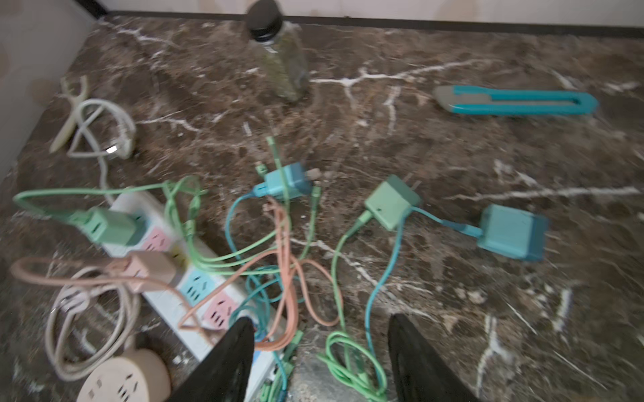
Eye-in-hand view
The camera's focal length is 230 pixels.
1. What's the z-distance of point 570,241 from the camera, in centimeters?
22.0 centimeters.
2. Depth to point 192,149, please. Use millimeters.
Approximately 351 millimeters.
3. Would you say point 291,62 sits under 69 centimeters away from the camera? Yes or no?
yes
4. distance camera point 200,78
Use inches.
15.2 inches or so.
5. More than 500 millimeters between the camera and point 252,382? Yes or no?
no
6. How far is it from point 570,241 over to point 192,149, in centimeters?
Approximately 47.6 centimeters.
